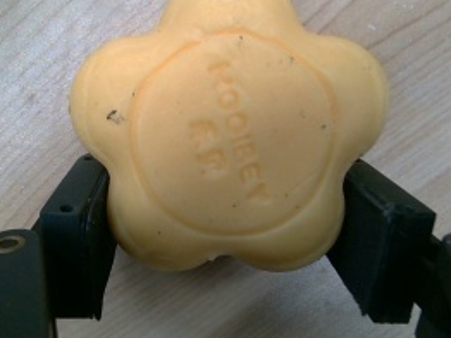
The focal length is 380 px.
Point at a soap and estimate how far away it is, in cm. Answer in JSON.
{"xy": [228, 106], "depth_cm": 6.0}
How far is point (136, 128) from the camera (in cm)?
6.0
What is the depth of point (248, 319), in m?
0.113
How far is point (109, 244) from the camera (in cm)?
8.1
